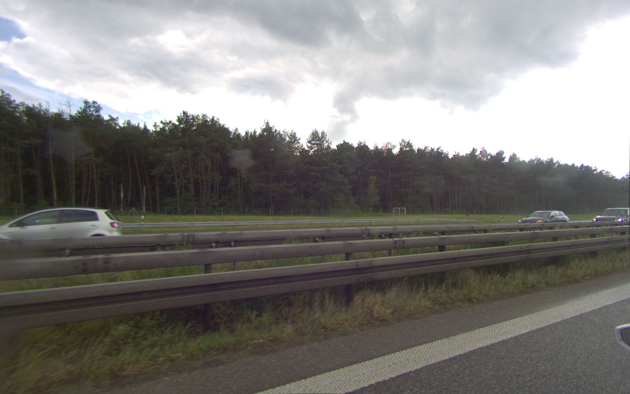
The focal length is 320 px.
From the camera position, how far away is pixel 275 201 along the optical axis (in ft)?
171

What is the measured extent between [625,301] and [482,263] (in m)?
2.13

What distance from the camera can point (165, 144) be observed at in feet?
150

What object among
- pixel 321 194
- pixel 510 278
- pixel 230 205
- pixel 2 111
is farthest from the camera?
pixel 321 194

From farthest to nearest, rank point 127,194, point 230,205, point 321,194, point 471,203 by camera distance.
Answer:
point 471,203, point 321,194, point 230,205, point 127,194

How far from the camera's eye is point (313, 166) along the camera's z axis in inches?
2048

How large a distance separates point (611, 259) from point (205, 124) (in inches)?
1911

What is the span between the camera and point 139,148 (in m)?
46.1

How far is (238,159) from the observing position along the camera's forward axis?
4712cm

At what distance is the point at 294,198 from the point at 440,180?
33.1 meters

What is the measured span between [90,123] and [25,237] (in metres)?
42.5

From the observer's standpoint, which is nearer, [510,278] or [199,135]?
[510,278]

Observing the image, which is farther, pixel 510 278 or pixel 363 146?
pixel 363 146

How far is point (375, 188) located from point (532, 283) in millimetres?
54212

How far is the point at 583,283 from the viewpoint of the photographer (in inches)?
231

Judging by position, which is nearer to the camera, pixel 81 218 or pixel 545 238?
pixel 545 238

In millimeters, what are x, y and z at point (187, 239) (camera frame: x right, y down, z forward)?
(-2361, 702, 5867)

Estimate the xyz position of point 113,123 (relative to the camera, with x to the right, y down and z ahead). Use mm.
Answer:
(-28750, -10311, 45625)

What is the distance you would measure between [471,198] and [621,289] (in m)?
76.4

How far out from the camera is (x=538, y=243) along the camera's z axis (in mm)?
6950

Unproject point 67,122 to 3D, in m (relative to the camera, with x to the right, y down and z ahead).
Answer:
(-30.81, -9.14, 39.82)

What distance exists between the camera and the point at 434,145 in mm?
73230

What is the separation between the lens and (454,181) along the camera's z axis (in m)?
71.5
